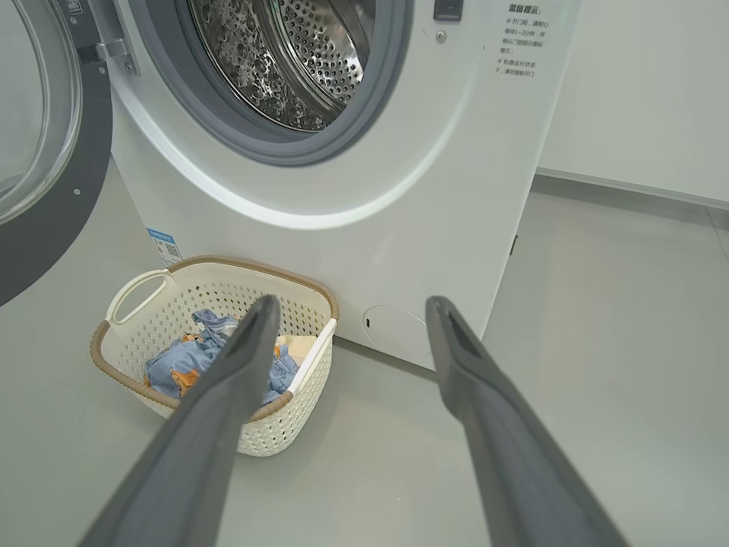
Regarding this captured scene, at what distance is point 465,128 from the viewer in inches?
13.23

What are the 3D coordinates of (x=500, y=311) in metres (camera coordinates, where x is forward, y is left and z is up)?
(0.672, -0.235, -0.066)

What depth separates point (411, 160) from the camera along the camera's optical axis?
38.6 centimetres

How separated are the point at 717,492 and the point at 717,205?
0.691 metres

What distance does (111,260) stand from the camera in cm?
77.8

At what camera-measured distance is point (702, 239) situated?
855 millimetres

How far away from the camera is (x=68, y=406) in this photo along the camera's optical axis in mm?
507

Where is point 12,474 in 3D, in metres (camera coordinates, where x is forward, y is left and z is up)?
(0.428, 0.459, -0.261)

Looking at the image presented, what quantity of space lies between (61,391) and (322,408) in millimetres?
401

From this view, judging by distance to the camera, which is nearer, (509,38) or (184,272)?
(509,38)

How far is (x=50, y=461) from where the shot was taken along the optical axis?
0.444 m

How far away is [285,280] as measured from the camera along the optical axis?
1.727 feet

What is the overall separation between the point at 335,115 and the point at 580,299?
1.797ft

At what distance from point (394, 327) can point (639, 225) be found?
2.373 ft

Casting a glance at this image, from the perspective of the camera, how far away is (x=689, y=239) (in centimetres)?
85.5

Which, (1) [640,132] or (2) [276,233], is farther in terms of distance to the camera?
(1) [640,132]

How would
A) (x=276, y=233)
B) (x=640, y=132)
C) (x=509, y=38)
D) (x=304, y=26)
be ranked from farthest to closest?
(x=640, y=132) → (x=276, y=233) → (x=304, y=26) → (x=509, y=38)

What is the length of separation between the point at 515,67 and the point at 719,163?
32.22 inches

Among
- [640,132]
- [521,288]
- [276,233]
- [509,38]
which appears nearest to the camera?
[509,38]

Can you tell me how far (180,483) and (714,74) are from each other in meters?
1.064

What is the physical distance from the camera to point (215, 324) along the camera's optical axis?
0.519 m

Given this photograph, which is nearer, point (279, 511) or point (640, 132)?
point (279, 511)

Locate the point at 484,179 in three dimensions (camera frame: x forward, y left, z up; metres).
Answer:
(0.355, -0.107, 0.084)
